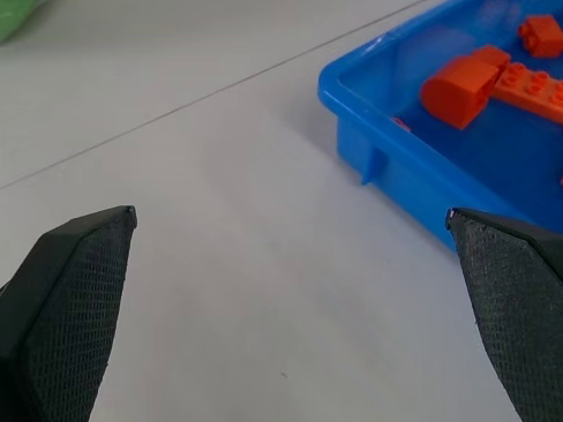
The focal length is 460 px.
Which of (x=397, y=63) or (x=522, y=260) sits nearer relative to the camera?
(x=522, y=260)

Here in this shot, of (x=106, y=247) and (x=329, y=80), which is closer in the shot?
(x=106, y=247)

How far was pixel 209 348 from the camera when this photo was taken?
19.1 centimetres

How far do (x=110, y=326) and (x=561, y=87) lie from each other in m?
0.29

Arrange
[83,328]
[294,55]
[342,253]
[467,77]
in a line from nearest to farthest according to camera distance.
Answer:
1. [83,328]
2. [342,253]
3. [467,77]
4. [294,55]

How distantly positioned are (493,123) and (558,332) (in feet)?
0.76

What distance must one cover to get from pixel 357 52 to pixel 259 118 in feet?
0.25

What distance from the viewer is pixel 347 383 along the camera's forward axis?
0.19 m

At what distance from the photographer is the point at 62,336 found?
6.6 centimetres

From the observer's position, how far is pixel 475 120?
27.7 cm

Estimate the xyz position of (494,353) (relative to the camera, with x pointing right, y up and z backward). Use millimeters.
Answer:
(39, -26, -88)

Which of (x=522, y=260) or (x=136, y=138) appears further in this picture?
(x=136, y=138)

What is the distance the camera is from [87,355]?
2.88 inches

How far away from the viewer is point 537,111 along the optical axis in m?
0.28

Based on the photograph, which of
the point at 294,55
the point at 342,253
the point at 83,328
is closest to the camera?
the point at 83,328

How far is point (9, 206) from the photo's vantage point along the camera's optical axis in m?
0.25

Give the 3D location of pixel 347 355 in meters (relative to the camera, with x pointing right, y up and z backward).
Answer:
(0.027, -0.060, -0.193)

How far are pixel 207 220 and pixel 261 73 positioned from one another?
13.0 centimetres

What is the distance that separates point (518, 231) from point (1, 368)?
0.275ft

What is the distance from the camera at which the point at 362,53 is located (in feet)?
0.76

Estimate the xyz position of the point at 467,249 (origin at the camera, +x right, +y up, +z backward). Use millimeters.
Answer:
(40, -8, -101)

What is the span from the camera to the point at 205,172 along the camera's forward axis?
0.26 m
